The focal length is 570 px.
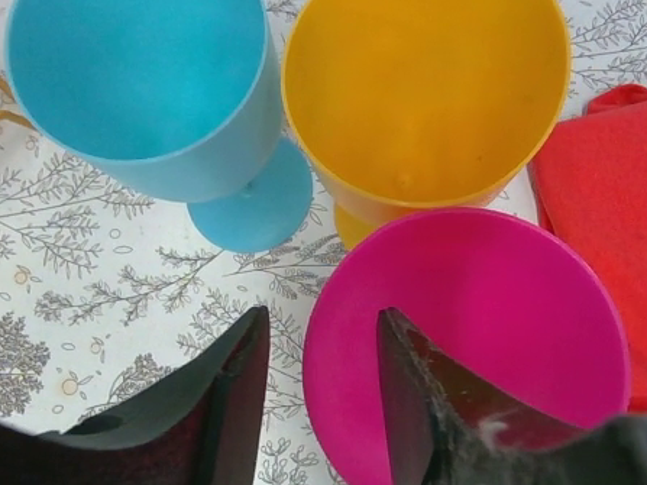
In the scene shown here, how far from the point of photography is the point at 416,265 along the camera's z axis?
0.167 meters

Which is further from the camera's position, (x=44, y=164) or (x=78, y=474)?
(x=44, y=164)

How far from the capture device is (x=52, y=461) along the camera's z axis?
0.133 ft

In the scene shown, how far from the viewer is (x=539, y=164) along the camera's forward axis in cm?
30.6

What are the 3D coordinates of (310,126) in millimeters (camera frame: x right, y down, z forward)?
(-4, -38, 187)

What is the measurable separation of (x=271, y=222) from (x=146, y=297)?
0.084 meters

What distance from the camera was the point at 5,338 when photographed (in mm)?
329

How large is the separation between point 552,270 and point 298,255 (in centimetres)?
18.6

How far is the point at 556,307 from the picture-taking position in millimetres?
156

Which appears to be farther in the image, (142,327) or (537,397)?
(142,327)

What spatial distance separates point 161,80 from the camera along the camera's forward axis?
0.246m

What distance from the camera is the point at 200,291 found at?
32.4cm

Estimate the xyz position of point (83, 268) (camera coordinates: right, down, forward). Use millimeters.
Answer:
(-141, 15, 333)

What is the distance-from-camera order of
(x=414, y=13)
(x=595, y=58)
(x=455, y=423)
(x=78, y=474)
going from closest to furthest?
(x=78, y=474) < (x=455, y=423) < (x=414, y=13) < (x=595, y=58)

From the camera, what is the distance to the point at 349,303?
0.528 ft

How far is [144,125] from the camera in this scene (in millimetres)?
243

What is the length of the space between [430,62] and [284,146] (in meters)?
0.142

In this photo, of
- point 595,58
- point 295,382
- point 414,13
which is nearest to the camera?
point 414,13

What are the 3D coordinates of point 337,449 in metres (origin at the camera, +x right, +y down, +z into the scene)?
(0.004, 0.055, 0.150)

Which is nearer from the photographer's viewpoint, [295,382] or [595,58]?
[295,382]

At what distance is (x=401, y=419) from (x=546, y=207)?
0.749 feet

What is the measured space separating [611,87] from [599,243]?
0.101 m

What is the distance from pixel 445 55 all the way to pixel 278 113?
62mm
